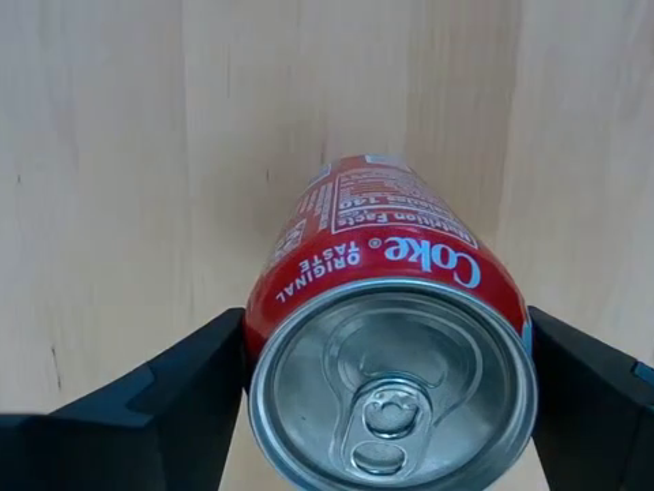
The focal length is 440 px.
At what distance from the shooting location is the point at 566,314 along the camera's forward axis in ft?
0.723

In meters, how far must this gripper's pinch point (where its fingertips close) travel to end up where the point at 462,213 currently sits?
0.114

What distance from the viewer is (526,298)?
21.6 cm

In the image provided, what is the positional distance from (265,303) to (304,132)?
118 millimetres

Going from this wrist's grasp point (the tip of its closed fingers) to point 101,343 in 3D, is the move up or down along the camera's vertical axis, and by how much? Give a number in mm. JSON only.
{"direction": "down", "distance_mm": 25}

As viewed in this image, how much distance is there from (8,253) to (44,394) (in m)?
0.070

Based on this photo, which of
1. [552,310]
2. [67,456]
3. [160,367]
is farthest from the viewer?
[552,310]

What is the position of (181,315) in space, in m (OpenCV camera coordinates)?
(-0.068, 0.033, 0.204)

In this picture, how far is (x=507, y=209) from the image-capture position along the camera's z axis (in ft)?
0.673

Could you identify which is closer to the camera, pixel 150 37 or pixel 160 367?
pixel 160 367

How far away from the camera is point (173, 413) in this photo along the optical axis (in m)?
0.061

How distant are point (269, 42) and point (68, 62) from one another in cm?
8.1

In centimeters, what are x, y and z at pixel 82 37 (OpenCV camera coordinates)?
(-9.8, -8.3, 17.5)

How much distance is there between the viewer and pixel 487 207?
0.204 metres

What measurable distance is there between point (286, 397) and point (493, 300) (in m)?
0.043

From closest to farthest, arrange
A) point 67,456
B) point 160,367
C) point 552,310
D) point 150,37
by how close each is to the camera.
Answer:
point 67,456 → point 160,367 → point 150,37 → point 552,310

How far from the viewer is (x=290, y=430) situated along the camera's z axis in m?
0.085

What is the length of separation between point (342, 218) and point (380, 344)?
28 millimetres

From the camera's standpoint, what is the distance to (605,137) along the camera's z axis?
0.201 meters

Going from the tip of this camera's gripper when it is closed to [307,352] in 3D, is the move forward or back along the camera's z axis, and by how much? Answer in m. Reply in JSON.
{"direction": "back", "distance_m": 0.027}

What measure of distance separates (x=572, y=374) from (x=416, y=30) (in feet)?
0.519

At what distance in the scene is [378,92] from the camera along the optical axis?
0.189 metres

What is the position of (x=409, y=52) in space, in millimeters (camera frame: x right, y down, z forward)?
(35, -81, 186)

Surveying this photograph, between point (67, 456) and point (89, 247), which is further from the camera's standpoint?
point (89, 247)

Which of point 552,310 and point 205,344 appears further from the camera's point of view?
point 552,310

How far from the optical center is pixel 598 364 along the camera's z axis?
0.074 meters

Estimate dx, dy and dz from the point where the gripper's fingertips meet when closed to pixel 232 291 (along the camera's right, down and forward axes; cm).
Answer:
(-5.3, 0.1, 9.4)
